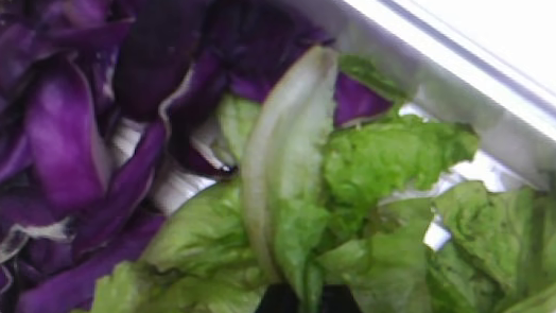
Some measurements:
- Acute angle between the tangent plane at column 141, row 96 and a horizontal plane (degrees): 43
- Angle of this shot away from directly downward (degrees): 10
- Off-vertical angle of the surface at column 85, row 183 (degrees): 65
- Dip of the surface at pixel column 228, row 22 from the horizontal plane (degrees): 36
